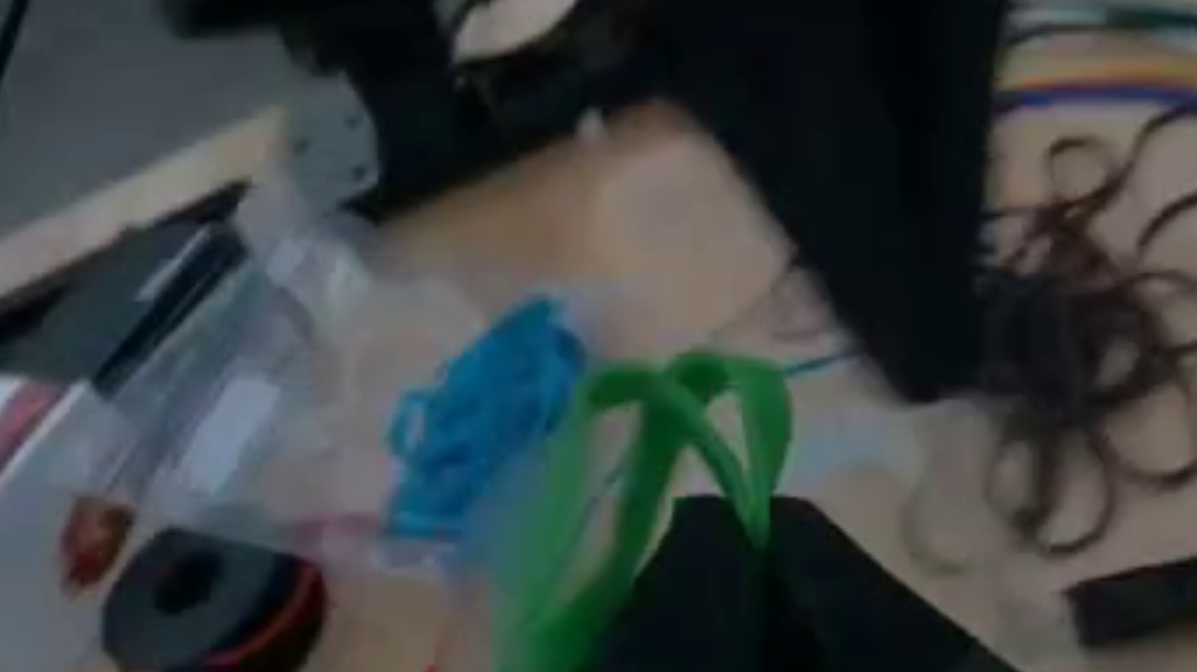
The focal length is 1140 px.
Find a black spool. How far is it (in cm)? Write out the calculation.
Position in the image: (218, 603)
Opposite edges: (123, 578), (298, 665)
Size in pixels = √((298 − 123)² + (665 − 578)²) = 195 px
True size ≈ 6.9 cm
Depth = focal length × true size ÷ size in pixels = 1140 × 6.9 ÷ 195 = 40.3 cm
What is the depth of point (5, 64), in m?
3.232
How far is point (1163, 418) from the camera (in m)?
0.337
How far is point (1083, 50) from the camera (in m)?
0.469
